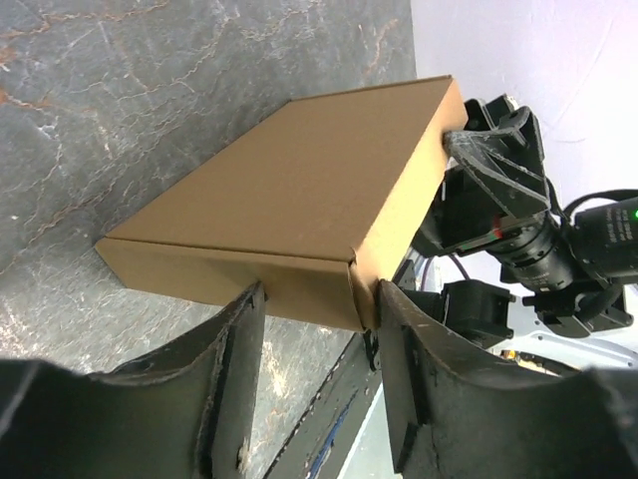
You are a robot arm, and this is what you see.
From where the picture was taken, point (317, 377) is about 38.1 cm away.
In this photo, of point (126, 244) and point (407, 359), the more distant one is point (126, 244).
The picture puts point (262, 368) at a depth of 30.2 cm.
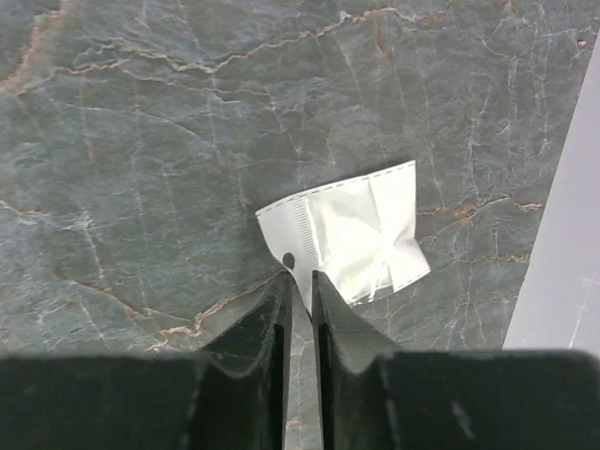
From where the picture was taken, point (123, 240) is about 12.9 cm away.
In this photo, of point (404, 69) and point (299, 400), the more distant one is point (299, 400).
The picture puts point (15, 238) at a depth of 11.8 cm.
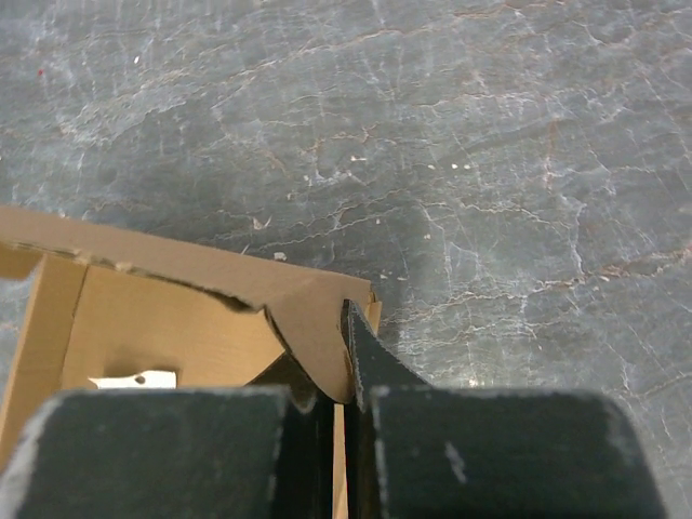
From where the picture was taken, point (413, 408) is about 3.3 cm away.
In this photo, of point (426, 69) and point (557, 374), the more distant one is point (426, 69).
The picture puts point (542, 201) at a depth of 23.7 cm.
